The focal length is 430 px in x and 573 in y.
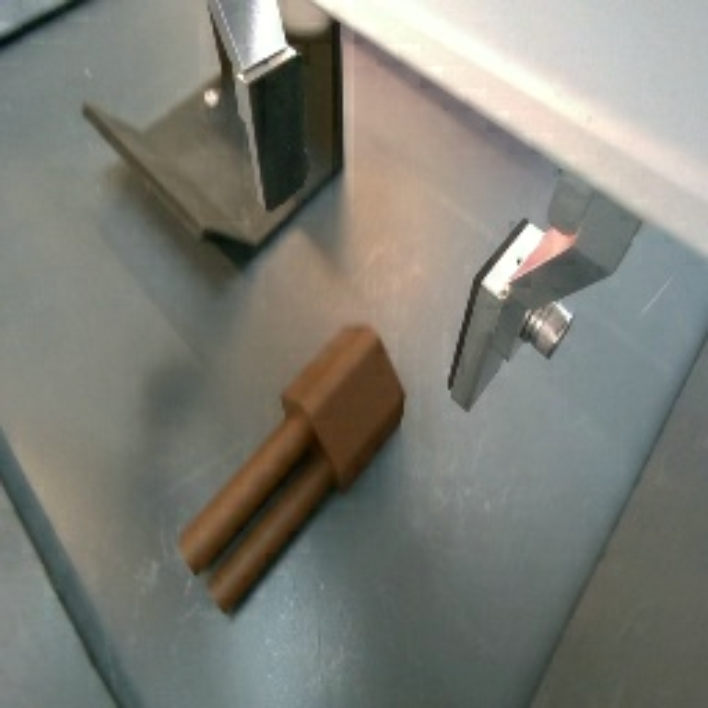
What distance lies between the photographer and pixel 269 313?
23.7 cm

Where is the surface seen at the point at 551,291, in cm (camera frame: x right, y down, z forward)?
(4.6, -1.1, 9.7)

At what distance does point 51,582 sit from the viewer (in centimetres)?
17.5

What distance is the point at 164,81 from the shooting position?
328 millimetres

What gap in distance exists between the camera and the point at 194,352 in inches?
8.97

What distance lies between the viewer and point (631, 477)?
0.638 ft

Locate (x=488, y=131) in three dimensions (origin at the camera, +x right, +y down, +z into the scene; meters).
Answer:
(0.098, -0.115, 0.294)

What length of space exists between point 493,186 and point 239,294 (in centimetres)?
16.6

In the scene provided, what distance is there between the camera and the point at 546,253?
96 millimetres

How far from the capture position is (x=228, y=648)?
0.171 metres

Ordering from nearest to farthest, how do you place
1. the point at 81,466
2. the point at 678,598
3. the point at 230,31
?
1. the point at 230,31
2. the point at 678,598
3. the point at 81,466

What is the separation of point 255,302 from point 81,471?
105 mm

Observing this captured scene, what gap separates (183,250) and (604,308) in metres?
0.240

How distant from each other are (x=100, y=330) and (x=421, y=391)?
17.5 cm

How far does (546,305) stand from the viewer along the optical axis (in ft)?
0.326

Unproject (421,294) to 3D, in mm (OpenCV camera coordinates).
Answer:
(42, -25, 239)

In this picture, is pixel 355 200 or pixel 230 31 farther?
pixel 355 200

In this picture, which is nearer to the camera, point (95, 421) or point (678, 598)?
point (678, 598)

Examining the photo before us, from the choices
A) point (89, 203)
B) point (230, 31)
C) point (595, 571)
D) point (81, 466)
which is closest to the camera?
point (230, 31)

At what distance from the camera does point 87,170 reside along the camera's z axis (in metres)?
0.290

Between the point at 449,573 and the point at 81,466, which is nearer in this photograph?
the point at 449,573

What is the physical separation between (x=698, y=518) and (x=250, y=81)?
7.67 inches

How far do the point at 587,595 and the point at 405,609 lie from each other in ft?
0.233
